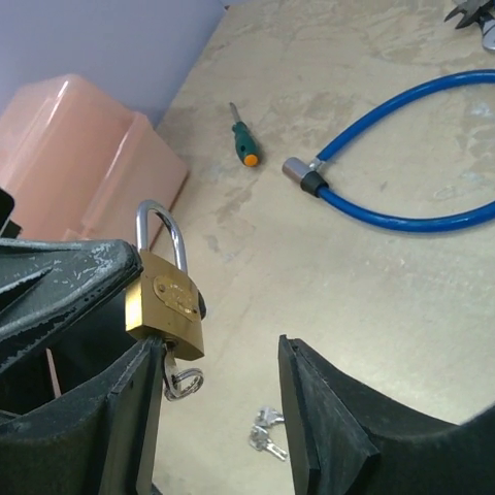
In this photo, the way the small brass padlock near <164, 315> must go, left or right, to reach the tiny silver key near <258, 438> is right.
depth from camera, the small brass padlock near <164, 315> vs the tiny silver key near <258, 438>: closer
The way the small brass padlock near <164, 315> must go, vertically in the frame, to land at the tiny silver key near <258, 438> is down.
